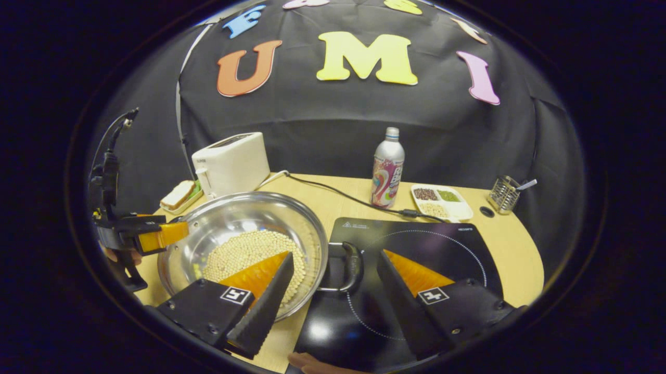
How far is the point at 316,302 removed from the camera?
5.77 inches

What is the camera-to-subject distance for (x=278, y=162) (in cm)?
66.1

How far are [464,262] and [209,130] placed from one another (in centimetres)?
99.6

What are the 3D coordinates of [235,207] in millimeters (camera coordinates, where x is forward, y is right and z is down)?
(291, -197, 38)

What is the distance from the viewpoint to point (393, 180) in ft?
1.156

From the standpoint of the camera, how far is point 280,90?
0.492 metres

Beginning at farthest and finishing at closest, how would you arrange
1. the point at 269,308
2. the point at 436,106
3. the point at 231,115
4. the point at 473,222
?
the point at 231,115 > the point at 436,106 > the point at 473,222 > the point at 269,308

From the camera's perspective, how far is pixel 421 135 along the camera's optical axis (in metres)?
0.532

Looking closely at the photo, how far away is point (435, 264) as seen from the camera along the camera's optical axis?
7.36 inches

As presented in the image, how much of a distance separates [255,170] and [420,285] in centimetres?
50.1

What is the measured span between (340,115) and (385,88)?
8.24 inches

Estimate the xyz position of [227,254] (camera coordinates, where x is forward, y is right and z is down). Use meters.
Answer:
(0.234, -0.190, 0.128)

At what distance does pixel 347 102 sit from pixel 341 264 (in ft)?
1.852

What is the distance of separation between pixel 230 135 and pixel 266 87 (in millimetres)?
284

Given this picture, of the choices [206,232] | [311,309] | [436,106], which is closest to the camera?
[311,309]

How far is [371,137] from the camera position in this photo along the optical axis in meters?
0.575

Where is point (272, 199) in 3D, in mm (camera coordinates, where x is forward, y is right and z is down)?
(293, -114, 18)

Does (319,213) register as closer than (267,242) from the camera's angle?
No

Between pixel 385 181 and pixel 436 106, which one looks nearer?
pixel 385 181

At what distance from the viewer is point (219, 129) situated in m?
0.582

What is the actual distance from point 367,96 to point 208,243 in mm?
658

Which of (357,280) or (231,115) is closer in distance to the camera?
(357,280)

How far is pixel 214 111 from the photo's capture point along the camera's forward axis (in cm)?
53.4
